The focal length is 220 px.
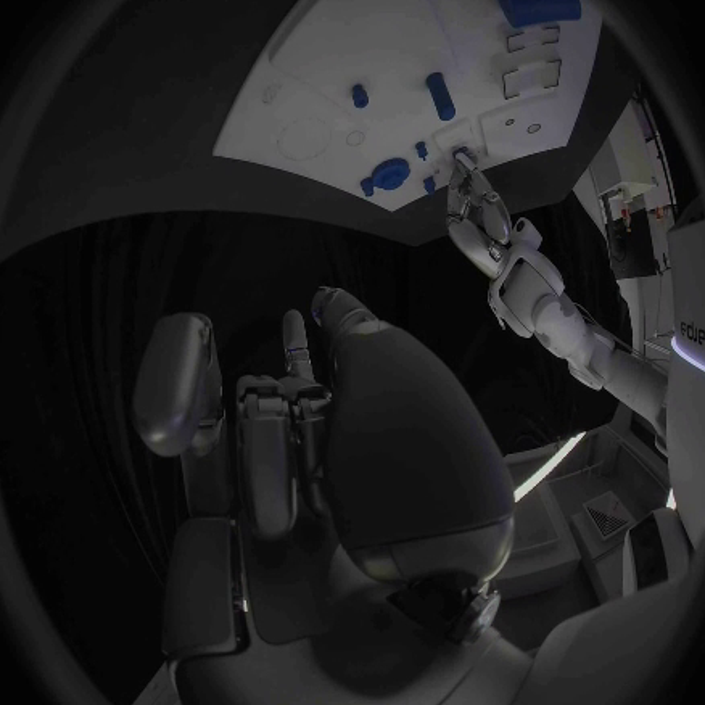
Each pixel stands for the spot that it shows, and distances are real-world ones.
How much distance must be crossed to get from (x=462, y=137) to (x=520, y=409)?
1238mm

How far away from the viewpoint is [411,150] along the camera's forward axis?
256mm

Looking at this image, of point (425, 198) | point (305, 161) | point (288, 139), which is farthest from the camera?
point (425, 198)

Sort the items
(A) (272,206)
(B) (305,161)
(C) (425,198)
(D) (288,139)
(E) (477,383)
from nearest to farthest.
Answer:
(D) (288,139) < (B) (305,161) < (A) (272,206) < (C) (425,198) < (E) (477,383)

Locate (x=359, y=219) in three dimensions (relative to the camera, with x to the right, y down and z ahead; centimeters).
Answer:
(1.8, -25.4, 48.0)

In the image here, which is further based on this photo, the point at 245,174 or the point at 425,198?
the point at 425,198

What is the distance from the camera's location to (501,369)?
99.4cm

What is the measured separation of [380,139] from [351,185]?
104 millimetres

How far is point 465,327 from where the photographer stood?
1.02m

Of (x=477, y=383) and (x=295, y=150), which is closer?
(x=295, y=150)

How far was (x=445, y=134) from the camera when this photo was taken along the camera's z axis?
214 millimetres

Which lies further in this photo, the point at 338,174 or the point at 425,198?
the point at 425,198

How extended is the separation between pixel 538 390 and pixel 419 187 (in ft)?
3.92

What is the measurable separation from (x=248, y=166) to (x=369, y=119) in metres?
0.15

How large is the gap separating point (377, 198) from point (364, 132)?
0.19 meters

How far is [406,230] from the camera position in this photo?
633mm

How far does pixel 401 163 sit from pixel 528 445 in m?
1.46

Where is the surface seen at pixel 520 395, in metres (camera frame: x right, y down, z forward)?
(0.946, 0.189, 0.992)

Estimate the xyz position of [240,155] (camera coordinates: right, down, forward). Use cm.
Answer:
(-12.5, -17.9, 18.5)

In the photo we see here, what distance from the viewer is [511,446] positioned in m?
1.05

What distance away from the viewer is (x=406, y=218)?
1.738 ft

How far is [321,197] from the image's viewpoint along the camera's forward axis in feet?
1.12

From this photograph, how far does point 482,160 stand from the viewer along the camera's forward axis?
27.9 centimetres
